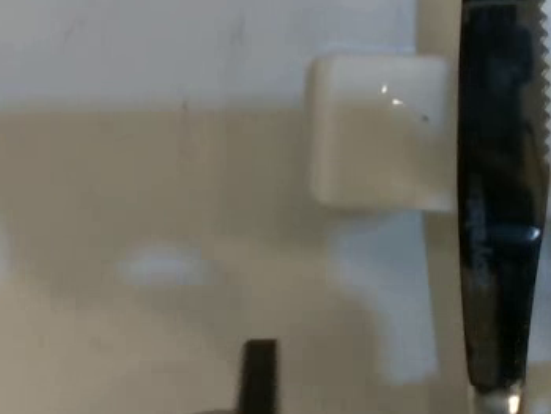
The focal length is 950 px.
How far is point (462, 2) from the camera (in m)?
0.186
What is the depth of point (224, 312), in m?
0.213
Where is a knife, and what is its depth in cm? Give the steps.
Position in the image: (502, 177)
Opposite edges: (457, 178), (548, 178)
Size in pixels = 548 − 457 = 91 px
Real size ≈ 1.7 cm
Distance from the camera = focal length × real size ÷ size in pixels = 950 × 1.7 ÷ 91 = 17.7 cm
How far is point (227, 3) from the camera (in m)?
0.206
